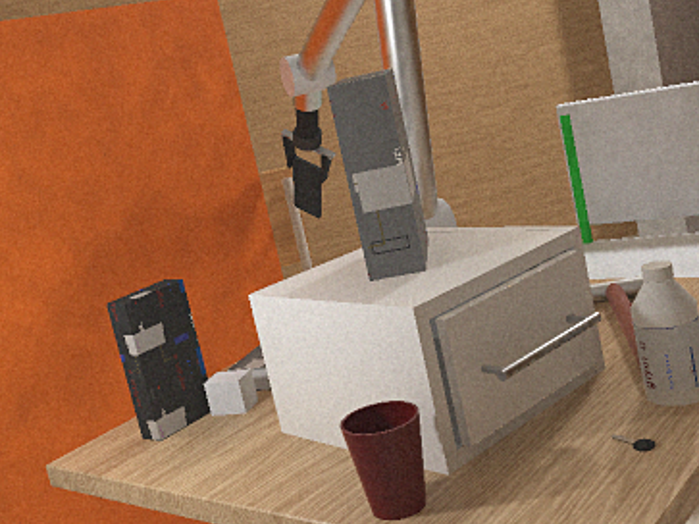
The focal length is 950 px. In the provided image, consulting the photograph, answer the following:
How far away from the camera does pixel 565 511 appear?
0.819m

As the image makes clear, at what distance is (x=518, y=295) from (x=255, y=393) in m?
0.422

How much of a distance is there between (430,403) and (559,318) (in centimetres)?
19.7

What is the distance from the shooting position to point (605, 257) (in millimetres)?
2459

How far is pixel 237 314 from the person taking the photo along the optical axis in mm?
1798

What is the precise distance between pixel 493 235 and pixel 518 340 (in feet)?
0.568

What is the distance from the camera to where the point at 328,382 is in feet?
3.374

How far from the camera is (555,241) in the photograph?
103.9 centimetres

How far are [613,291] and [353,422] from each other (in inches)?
21.35

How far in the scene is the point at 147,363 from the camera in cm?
117.0

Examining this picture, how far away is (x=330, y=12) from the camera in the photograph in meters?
1.488

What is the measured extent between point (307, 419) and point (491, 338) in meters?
0.250

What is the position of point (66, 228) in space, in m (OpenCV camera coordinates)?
(-0.456, -0.054, 1.516)

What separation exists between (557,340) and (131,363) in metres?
0.523

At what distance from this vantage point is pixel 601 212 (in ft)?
8.522

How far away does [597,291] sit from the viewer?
4.351ft

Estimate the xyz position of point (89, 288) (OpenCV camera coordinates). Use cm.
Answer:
(-42.6, 4.3, 154.7)

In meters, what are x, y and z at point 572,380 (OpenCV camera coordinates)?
(0.247, 0.131, 1.062)
